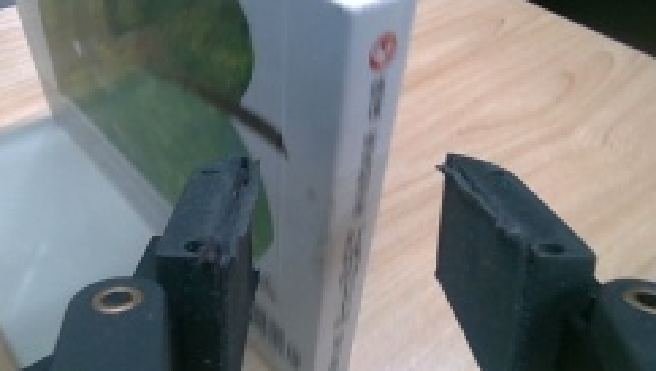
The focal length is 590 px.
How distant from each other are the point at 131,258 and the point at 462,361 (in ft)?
0.389

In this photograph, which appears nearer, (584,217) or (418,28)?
(584,217)

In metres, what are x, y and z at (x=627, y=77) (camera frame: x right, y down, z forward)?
(0.170, -0.062, 0.345)

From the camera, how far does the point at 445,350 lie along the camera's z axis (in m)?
0.198

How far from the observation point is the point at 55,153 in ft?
0.797

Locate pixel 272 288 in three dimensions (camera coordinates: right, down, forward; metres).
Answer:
(-0.015, 0.027, 0.156)

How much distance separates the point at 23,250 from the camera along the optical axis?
8.02 inches

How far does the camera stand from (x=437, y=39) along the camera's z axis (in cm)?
35.5

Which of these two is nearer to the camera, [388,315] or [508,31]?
[388,315]

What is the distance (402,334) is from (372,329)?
0.033 ft

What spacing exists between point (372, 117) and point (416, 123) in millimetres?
201

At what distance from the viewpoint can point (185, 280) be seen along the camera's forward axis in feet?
0.240

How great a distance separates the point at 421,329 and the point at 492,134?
124 mm

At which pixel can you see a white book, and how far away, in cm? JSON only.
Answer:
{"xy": [348, 104], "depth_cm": 8.6}

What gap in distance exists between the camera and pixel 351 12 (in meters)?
0.076

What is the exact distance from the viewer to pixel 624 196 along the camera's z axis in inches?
10.50

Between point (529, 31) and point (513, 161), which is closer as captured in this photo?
point (513, 161)

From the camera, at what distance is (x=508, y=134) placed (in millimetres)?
291
